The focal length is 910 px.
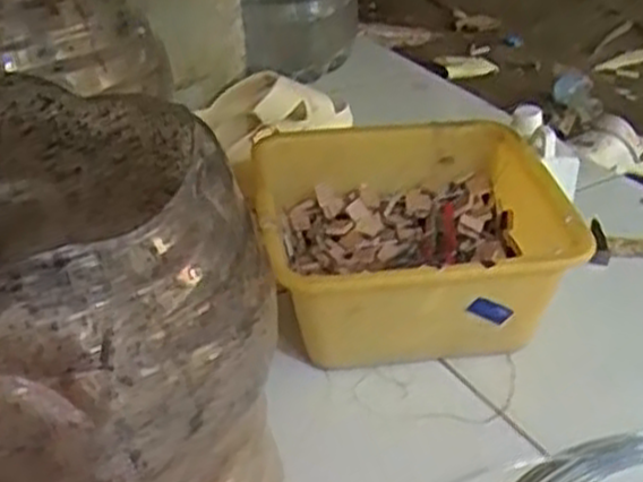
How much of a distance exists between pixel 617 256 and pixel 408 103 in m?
0.437

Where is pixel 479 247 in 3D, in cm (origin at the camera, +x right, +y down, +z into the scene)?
(14.4, 0.6, 83.0)

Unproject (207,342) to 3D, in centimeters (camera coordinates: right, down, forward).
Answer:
(-4.9, 4.4, 39.2)

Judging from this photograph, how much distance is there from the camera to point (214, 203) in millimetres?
417

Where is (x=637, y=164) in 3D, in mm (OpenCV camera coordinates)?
(450, -109, 1304)

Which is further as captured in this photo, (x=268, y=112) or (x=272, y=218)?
(x=268, y=112)

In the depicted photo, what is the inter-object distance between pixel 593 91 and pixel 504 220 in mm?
792

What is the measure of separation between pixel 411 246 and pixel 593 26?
4.267 ft

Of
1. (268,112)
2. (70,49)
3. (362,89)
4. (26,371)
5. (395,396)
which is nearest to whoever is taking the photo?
(26,371)

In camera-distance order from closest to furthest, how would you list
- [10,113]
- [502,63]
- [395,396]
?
1. [10,113]
2. [395,396]
3. [502,63]

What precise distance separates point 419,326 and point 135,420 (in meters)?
0.406

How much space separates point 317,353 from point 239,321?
354 millimetres

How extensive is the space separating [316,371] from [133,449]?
1.324ft

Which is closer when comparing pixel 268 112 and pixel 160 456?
pixel 160 456

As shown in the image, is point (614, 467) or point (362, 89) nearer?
point (614, 467)

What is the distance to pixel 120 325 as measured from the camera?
0.361 meters

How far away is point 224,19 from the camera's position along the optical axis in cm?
104.3

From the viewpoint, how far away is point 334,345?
74.5 centimetres

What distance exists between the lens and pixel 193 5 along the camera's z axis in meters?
1.027

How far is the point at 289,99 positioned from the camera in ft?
3.546

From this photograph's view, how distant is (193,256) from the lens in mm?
384

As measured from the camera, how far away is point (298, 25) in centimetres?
124.4

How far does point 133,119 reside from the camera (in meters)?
0.504
